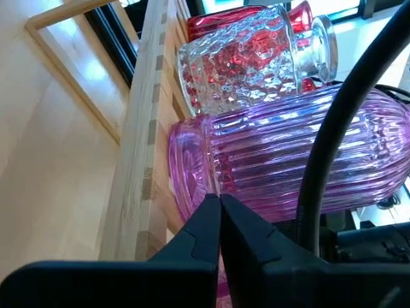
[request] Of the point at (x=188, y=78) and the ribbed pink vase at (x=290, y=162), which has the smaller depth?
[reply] ribbed pink vase at (x=290, y=162)
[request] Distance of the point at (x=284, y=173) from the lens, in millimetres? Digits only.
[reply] 128
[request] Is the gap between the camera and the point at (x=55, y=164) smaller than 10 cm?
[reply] No.
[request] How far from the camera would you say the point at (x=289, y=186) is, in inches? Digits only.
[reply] 5
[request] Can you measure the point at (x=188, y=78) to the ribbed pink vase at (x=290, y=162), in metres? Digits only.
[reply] 0.09
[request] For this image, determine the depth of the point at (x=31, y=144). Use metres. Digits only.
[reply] 0.26
